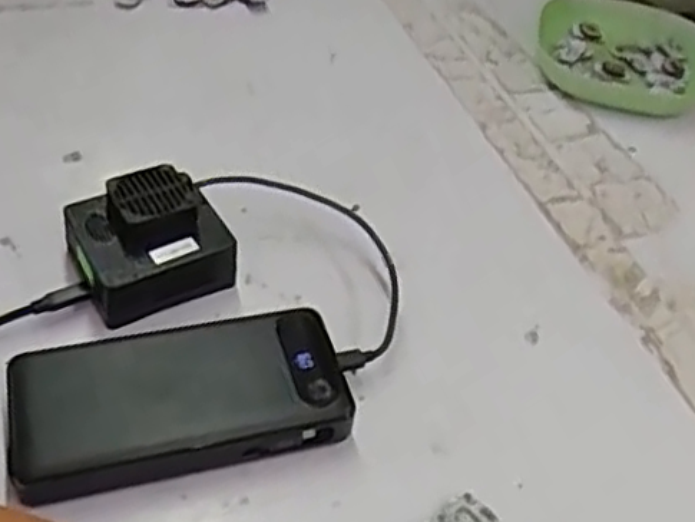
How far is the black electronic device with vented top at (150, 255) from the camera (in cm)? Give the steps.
Edge pixels: (78, 271), (222, 219)
True size: about 8.5 cm
Size in the image = sqrt((222 - 78)^2 + (271 - 219)^2) = 153 px
Focal length: about 900 px
Distance from the camera = focal length * true size / size in the image = 900 * 8.5 / 153 = 50.0 cm
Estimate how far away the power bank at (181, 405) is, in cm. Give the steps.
Edge pixels: (7, 445), (346, 377)
True size: about 16.7 cm
Size in the image = sqrt((346 - 7)^2 + (445 - 377)^2) = 346 px
Distance from the camera = focal length * true size / size in the image = 900 * 16.7 / 346 = 43.4 cm
